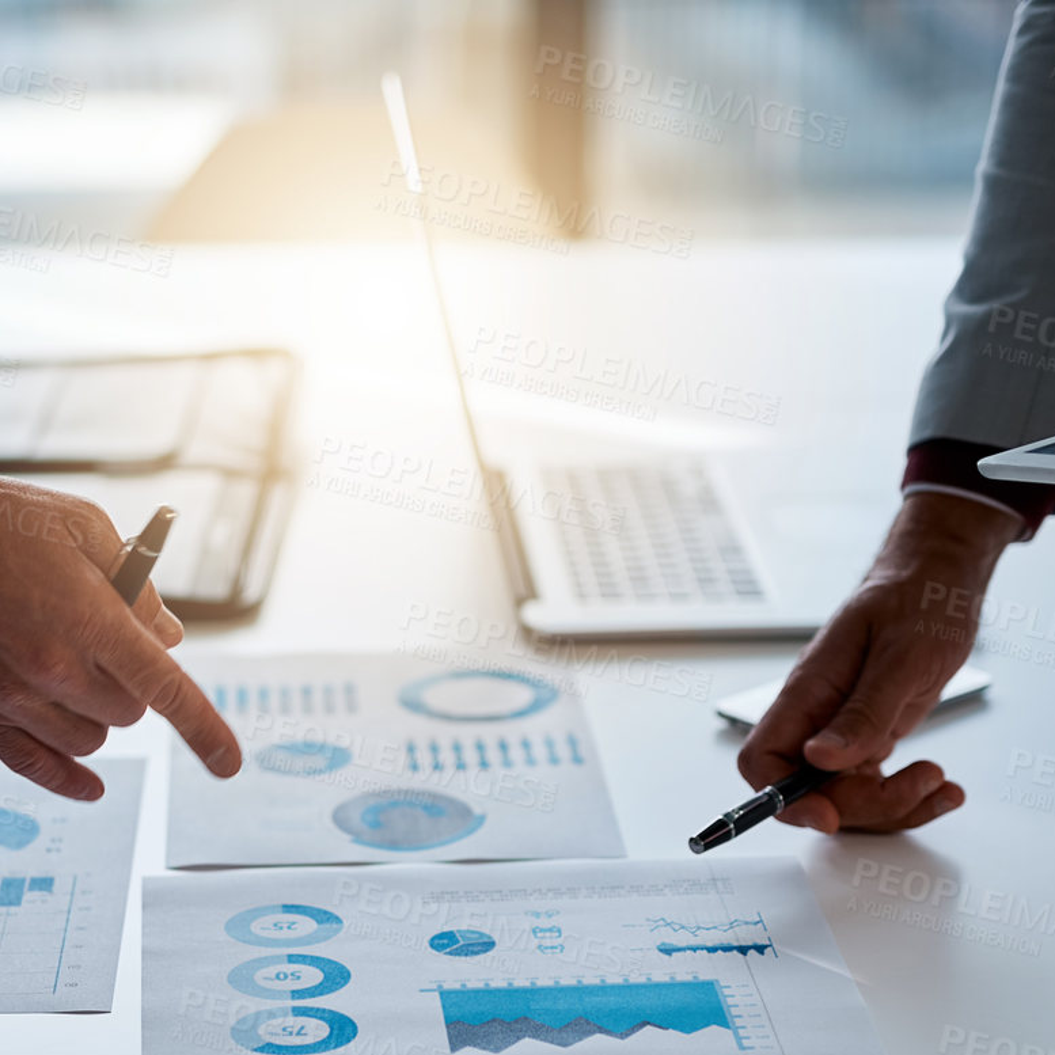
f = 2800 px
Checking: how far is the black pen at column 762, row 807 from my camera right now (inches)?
49.5
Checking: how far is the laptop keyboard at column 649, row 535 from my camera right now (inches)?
61.1
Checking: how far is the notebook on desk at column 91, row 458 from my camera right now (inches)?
63.0
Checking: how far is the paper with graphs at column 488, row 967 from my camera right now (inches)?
46.5
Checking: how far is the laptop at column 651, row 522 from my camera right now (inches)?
61.7
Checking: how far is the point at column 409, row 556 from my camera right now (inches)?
61.1
